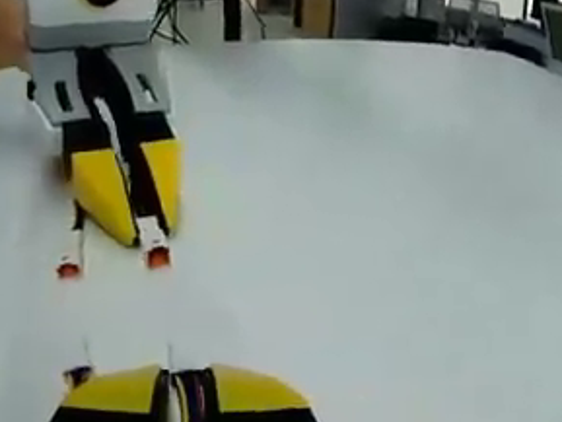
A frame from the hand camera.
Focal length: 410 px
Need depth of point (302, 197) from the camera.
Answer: 23.1 cm
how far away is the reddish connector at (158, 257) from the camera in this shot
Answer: 17.4 cm
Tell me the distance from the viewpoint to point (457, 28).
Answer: 438.4 cm
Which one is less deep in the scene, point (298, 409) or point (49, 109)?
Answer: point (298, 409)
